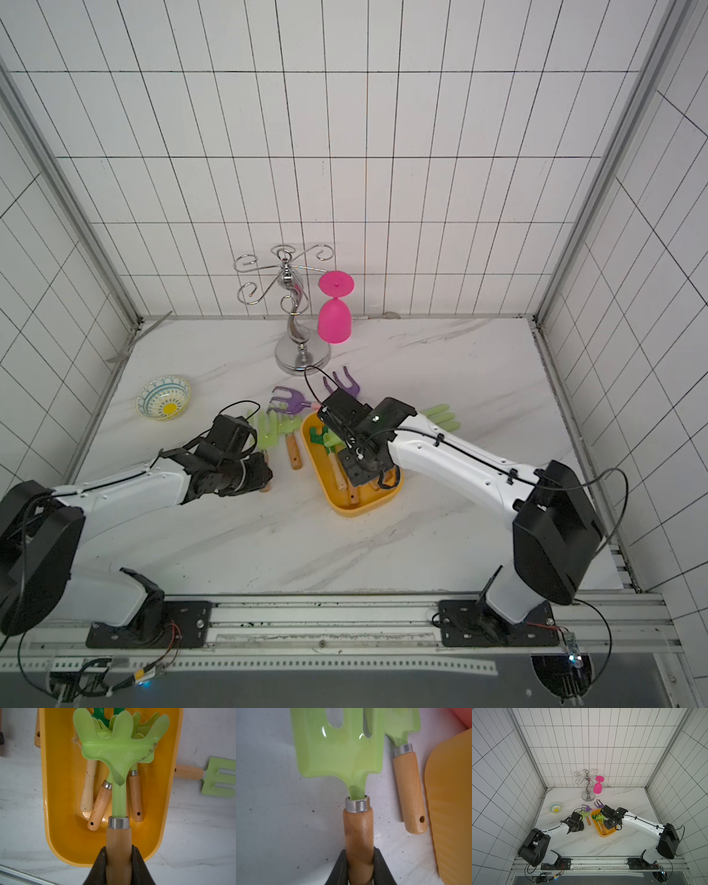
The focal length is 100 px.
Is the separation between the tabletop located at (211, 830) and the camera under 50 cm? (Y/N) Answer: Y.
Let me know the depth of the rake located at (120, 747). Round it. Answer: The depth is 9 cm.
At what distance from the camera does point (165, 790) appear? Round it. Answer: The depth is 14 cm.
